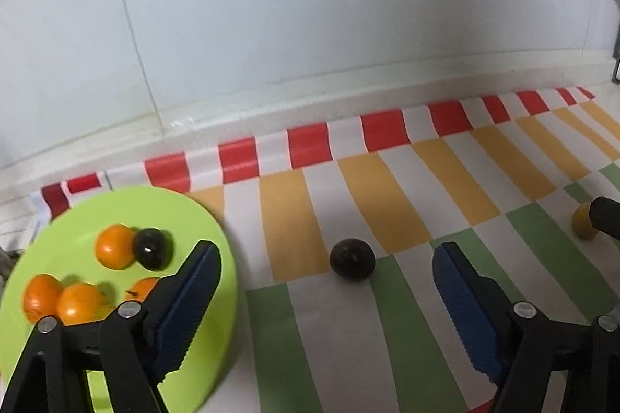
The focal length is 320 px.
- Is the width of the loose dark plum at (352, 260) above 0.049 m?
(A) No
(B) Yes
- A
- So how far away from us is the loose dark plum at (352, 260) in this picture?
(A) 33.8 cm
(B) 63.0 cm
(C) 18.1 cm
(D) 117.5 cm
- C
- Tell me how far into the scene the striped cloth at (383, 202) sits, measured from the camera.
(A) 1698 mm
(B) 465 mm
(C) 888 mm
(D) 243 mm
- D
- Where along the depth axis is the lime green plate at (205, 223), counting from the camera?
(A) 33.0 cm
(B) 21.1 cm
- B
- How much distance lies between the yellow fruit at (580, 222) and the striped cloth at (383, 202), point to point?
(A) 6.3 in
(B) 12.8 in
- A
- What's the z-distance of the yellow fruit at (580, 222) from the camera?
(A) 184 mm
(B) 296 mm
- A
